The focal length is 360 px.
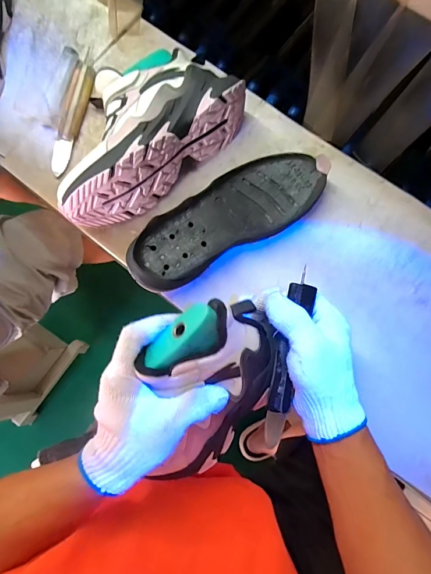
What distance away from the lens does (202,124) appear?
0.419 metres

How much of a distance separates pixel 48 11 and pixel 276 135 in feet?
1.282

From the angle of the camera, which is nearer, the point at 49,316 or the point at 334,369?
the point at 334,369

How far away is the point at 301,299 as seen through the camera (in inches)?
14.18

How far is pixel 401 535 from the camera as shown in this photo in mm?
308

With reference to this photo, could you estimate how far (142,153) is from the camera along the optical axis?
1.244 feet

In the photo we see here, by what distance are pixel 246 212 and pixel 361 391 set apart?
25.8 centimetres

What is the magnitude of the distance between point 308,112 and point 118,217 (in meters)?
0.282

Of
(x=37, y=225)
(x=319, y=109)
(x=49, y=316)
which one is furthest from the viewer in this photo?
(x=49, y=316)

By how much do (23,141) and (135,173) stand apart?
213 millimetres

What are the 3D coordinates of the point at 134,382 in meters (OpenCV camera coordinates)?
(-0.074, 0.087, 0.328)

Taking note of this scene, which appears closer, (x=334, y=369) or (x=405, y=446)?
(x=334, y=369)

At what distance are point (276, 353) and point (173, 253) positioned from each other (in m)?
0.169

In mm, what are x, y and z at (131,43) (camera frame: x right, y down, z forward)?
(-122, -353, 525)

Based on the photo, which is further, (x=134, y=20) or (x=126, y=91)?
(x=134, y=20)

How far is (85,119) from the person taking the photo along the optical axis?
1.632 ft

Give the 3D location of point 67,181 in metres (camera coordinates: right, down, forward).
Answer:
(-0.162, -0.115, 0.395)

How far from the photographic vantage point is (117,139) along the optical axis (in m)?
0.385

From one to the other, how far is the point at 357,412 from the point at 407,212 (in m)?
0.270

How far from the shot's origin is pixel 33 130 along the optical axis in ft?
1.628

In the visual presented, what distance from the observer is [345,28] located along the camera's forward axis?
349mm

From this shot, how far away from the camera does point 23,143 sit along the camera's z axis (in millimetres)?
492

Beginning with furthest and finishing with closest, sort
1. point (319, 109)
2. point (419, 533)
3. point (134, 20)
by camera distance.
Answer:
point (134, 20) > point (319, 109) > point (419, 533)
